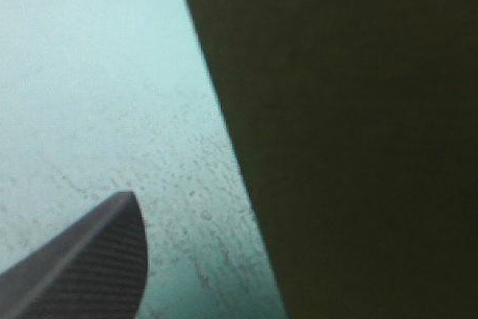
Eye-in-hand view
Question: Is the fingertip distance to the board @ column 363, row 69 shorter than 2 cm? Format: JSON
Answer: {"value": false}

